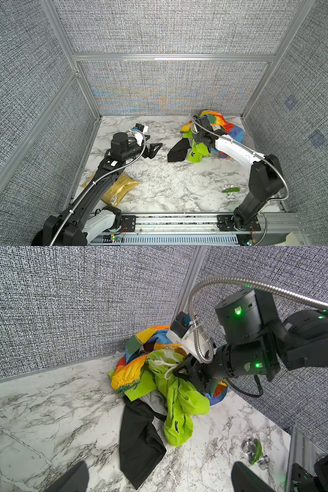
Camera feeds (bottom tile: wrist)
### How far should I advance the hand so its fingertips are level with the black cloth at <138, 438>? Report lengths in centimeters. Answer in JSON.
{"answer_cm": 22.6}

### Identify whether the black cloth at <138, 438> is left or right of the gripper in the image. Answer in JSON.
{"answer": "left"}

